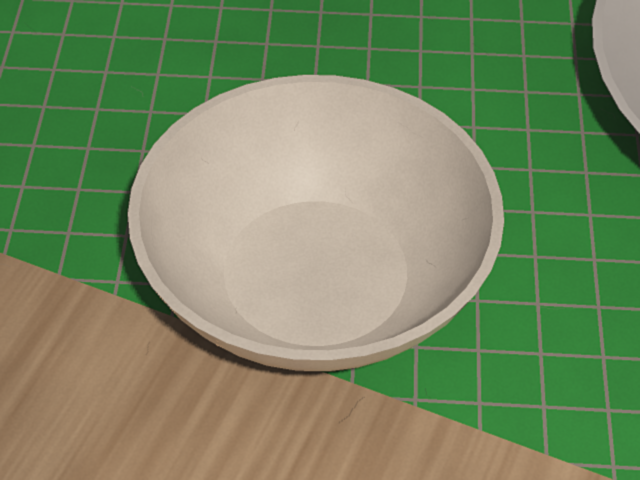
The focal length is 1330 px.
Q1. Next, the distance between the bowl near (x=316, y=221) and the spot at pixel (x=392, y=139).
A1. About 3.4 cm.

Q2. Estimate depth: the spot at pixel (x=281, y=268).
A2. About 38.9 cm.

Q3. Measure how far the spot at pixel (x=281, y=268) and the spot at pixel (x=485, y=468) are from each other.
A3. About 8.5 cm.

